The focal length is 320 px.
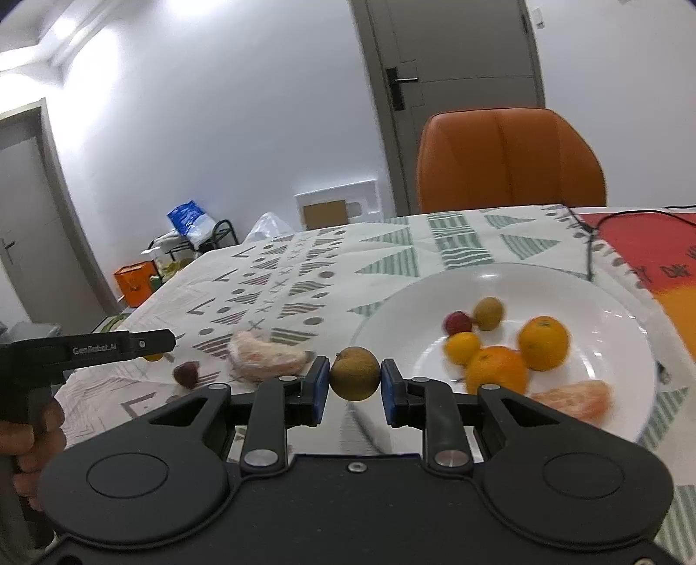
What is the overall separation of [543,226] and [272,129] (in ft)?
5.22

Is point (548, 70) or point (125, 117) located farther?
point (125, 117)

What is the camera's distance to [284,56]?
1.35m

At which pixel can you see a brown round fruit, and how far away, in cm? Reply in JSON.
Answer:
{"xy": [355, 374], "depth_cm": 12.1}

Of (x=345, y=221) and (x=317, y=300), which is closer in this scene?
(x=317, y=300)

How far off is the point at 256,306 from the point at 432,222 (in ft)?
0.91

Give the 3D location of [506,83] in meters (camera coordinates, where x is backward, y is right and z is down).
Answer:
(-1.267, 0.749, -1.024)

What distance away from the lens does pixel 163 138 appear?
1.64 metres

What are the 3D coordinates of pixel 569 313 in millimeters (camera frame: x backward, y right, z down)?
(-214, 165, 20)

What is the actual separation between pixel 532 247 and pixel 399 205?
1410mm

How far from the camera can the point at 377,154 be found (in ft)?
5.19

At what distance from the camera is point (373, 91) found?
1.41 meters

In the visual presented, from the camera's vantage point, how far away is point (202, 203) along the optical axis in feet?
6.08

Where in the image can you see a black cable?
(592, 235)

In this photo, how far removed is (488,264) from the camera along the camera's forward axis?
0.27 m

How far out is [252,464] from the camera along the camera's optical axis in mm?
53

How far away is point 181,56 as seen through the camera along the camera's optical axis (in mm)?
1356

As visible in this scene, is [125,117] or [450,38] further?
[125,117]

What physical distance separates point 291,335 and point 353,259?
0.15 metres
